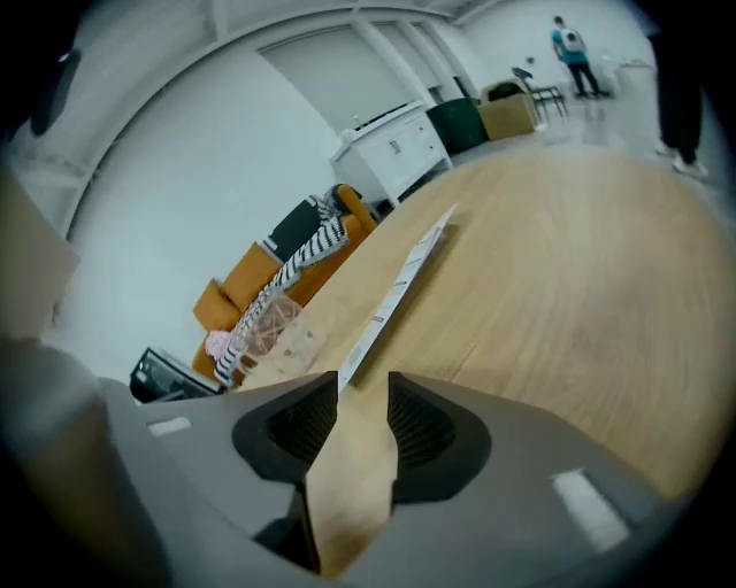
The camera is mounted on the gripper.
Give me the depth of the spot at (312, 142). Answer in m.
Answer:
1.372
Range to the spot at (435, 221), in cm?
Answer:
23.6
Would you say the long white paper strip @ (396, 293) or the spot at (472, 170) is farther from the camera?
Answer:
spot at (472, 170)
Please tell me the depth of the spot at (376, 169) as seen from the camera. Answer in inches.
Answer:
49.9
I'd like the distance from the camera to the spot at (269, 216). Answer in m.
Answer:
1.439
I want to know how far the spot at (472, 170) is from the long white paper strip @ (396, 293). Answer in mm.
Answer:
312
